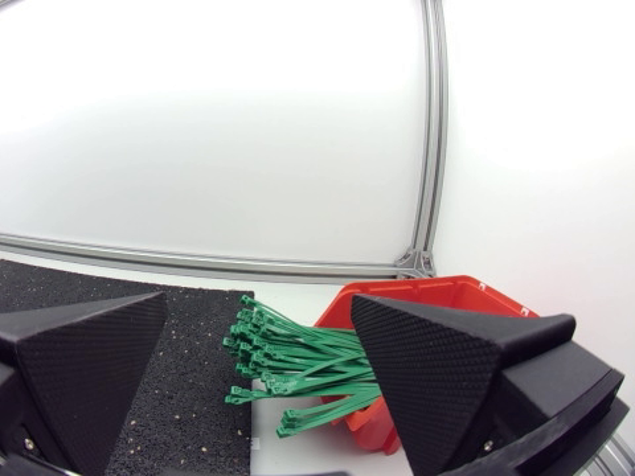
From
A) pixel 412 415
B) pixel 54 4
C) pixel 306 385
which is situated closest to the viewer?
pixel 412 415

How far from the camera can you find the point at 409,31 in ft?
1.849

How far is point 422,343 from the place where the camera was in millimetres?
67

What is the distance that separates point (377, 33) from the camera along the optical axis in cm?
55.4

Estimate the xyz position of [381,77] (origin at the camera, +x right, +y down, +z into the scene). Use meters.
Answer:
(0.154, -0.345, 0.583)

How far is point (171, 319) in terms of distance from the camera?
0.385 m

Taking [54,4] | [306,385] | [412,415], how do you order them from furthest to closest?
[54,4], [306,385], [412,415]

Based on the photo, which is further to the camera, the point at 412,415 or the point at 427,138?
the point at 427,138

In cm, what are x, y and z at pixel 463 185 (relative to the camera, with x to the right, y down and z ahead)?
(30.1, -10.0, 55.5)

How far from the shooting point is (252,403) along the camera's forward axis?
271 millimetres

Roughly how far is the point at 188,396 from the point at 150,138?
19.97 inches

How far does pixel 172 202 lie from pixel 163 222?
0.049 meters

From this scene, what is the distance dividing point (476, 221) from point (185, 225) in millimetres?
585

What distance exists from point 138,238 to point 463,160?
0.710 meters

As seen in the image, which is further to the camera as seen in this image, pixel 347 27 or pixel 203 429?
pixel 347 27

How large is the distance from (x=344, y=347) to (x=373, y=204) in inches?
16.89

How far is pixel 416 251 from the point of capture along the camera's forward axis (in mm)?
662

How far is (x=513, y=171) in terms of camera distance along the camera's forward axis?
413mm

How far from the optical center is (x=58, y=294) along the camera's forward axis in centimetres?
35.6

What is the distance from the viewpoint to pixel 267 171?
0.593 metres

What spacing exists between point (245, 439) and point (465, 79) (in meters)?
0.685

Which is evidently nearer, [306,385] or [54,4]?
[306,385]

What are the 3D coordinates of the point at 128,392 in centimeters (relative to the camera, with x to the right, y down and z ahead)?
(-5.2, 4.6, 6.6)
